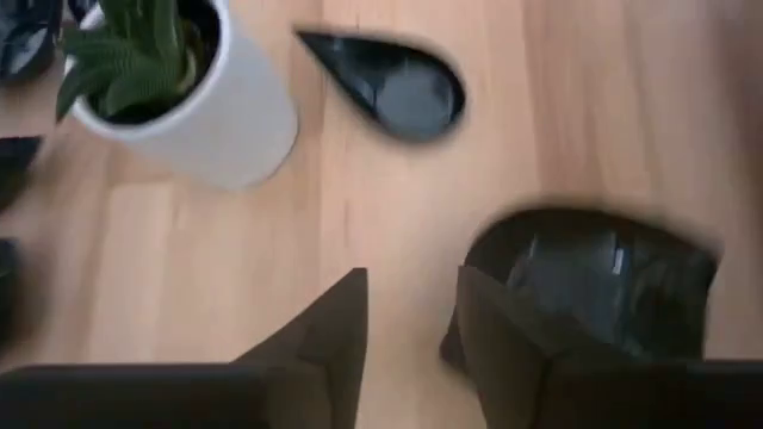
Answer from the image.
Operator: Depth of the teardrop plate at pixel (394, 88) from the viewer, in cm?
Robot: around 20.0 centimetres
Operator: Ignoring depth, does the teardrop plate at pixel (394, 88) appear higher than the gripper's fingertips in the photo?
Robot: yes
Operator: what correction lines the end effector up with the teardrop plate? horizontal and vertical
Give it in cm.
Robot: 0.4 centimetres left, 4.8 centimetres up
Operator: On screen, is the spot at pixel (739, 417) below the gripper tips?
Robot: yes
